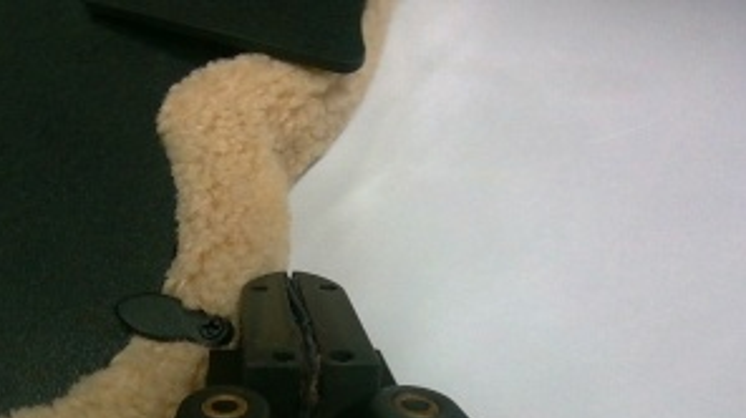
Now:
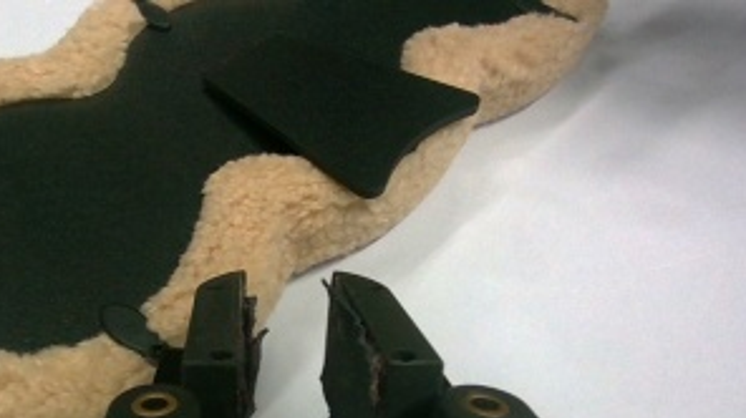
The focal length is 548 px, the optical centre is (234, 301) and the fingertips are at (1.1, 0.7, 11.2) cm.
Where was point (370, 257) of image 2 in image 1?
[346, 147]
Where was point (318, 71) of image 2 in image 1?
out of view
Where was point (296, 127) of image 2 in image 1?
[229, 19]
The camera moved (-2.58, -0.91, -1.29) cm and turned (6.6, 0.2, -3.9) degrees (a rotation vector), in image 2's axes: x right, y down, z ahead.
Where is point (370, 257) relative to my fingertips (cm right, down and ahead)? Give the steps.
In image 1: (346, 147)
Lens distortion: small
Corrected for the turn = (346, 147) rotated by (-6.6, -0.2, 3.9) degrees = (349, 221)
Shift in y = 221 - 257 = -36 px
Pixels from centre = 221 - 301 = -80 px
Depth = (focal length * move down - pixels from centre * move ahead) / shift = (548 * (-0.91) - (-80) * (-1.29)) / (-36) = (-498.68 - 103.2) / (-36) = -601.88 / (-36) = 16.7 cm
Right of the camera = (x - centre x) * depth / focal length = (370 - 234) * 16.7 / 548 = 4.1 cm
Down from the camera = (y - centre y) * depth / focal length = (257 - 301) * 16.7 / 548 = -1.3 cm
Offset = (right, down, depth) - fingertips = (4.1, -1.3, 16.7) - (1.1, 0.7, 11.2) = (3.0, -2.0, 5.5) cm
Would the fingertips close on that exact spot? no
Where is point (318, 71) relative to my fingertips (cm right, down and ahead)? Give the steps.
In image 1: out of view, so can't triangulate
Depth by eye ≈ 16.0 cm
Right of the camera = (x - centre x) * depth / focal length = (318 - 234) * 16.0 / 548 = 2.5 cm
Down from the camera = (y - centre y) * depth / focal length = (71 - 301) * 16.0 / 548 = -6.7 cm
Offset = (right, down, depth) - fingertips = (2.5, -6.7, 16.0) - (1.1, 0.7, 11.2) = (1.4, -7.4, 4.8) cm
Would the fingertips close on that exact spot? no
